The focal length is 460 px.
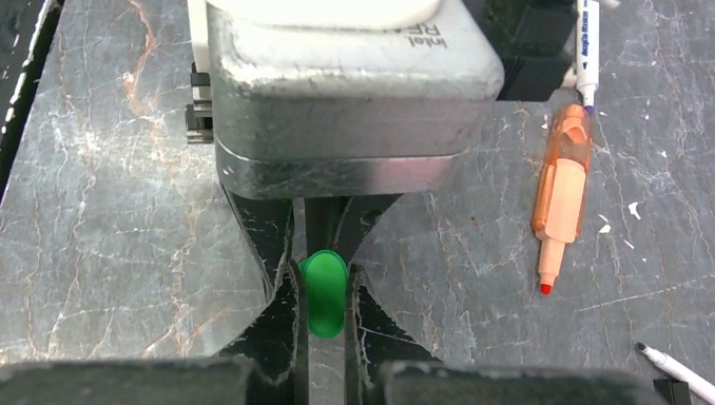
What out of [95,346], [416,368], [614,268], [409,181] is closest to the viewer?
[416,368]

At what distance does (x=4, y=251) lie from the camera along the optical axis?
0.21 metres

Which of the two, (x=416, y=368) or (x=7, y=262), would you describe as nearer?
(x=416, y=368)

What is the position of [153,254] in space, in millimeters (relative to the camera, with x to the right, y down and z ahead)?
(-103, 26, 222)

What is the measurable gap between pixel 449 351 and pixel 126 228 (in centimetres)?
17.8

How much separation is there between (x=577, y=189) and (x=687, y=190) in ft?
0.28

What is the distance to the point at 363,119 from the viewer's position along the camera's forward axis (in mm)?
62

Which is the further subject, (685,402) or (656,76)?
(656,76)

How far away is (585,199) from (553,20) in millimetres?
230

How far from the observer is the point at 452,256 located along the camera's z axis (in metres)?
0.25

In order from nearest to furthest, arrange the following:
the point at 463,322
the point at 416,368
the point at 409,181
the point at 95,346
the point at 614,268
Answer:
the point at 416,368, the point at 409,181, the point at 95,346, the point at 463,322, the point at 614,268

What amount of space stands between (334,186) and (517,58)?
0.03 meters

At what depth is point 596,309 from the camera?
261mm

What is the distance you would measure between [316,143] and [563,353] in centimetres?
24.0

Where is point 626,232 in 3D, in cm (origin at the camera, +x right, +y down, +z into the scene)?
(15.9, 1.8, 27.5)

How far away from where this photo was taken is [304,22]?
0.06 m

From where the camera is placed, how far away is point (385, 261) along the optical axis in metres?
0.24

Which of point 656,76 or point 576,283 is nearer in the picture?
point 576,283

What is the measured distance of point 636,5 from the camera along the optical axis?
31.4 centimetres

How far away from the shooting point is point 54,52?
9.28 inches

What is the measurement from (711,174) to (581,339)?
0.461 feet

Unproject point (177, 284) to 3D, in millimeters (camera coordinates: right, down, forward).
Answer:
(-90, 41, 222)

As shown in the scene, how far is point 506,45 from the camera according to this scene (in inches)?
2.80
